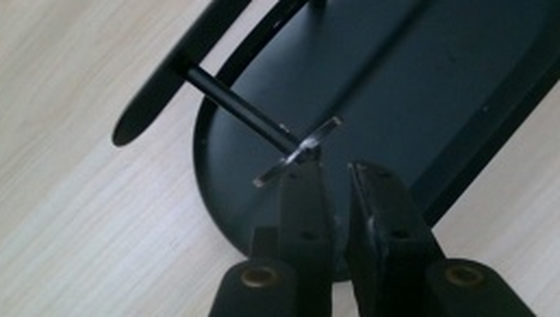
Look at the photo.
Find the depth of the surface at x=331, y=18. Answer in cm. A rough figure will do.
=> The camera is 30 centimetres from the surface at x=331, y=18.
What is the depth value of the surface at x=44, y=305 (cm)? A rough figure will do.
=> Close to 29 centimetres.
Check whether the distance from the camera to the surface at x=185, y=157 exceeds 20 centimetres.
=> Yes
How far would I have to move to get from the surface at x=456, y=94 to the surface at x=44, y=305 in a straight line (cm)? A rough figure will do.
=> About 29 centimetres.
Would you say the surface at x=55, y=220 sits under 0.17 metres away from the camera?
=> No
